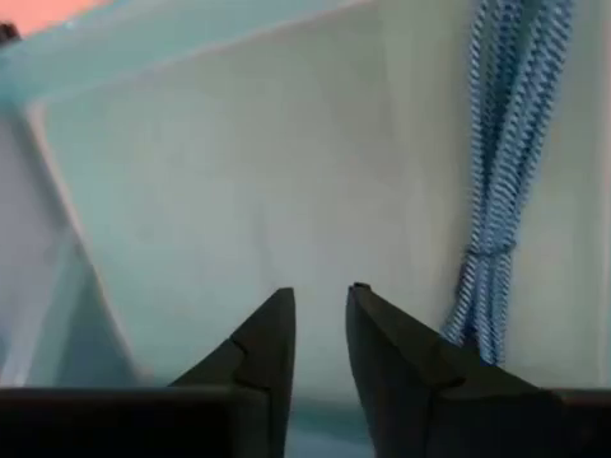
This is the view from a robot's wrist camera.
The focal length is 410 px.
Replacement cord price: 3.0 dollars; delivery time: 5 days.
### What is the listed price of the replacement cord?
3.0 dollars

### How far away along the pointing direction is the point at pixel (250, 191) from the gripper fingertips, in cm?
8.1

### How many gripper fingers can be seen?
There are two gripper fingers in view.

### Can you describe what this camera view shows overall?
The view looks down on a pale, greenish-white surface with blurry blue-green edges around it. A bundle of blue and white patterned cord lies on the right side. Two dark gripper fingers reach in from the bottom of the picture.

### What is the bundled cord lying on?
The cord is lying on a pale, greenish-white surface.

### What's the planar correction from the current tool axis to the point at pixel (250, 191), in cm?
left: 2.3, then up: 0.9

